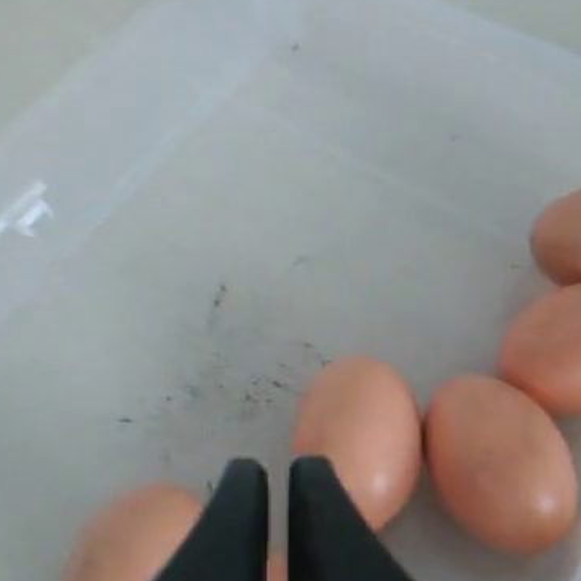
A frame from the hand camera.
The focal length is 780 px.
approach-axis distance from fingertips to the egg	11.2 cm
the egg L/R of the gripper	right
